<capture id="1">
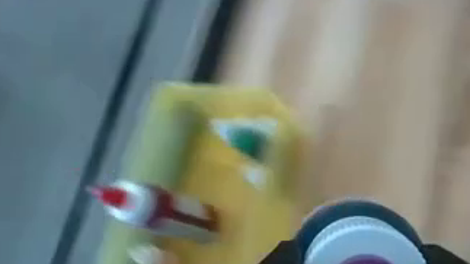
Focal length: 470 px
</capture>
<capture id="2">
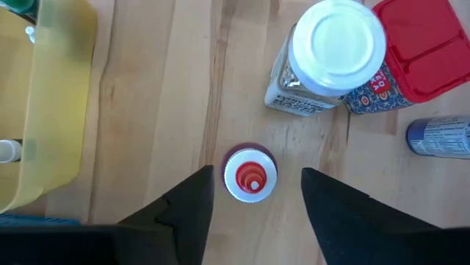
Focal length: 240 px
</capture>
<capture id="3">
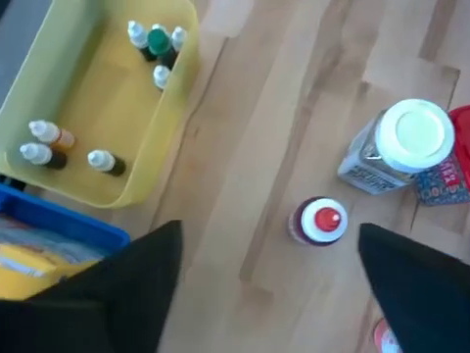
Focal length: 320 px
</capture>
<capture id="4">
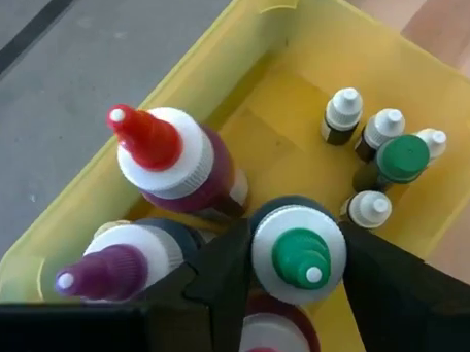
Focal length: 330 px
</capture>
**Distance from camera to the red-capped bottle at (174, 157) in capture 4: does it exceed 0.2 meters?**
No

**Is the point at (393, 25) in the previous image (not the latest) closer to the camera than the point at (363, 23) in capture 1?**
Yes

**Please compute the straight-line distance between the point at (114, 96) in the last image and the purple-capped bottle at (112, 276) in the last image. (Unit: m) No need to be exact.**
1.2 meters

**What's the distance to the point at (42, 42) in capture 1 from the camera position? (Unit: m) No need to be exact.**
2.2 meters

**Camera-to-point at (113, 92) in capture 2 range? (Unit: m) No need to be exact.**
0.2 meters

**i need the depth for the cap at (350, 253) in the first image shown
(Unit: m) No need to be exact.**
0.1 meters

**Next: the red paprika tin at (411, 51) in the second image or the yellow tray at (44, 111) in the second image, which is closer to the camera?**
The red paprika tin

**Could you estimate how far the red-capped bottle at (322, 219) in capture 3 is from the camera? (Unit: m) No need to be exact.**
0.2 meters

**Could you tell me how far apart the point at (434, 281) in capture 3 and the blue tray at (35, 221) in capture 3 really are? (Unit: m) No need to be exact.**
0.3 meters

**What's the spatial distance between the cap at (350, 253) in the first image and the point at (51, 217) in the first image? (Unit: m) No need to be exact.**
1.9 meters

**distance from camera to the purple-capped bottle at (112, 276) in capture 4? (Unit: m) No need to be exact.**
0.1 meters

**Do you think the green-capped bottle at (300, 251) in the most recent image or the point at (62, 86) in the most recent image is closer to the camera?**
The green-capped bottle at (300, 251) in the most recent image

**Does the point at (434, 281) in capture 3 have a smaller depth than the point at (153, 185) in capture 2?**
Yes

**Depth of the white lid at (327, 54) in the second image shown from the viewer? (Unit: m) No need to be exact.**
0.1 meters

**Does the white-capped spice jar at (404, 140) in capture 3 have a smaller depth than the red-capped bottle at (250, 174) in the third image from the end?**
No

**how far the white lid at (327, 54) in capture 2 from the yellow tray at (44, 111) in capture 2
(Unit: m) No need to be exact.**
0.2 meters

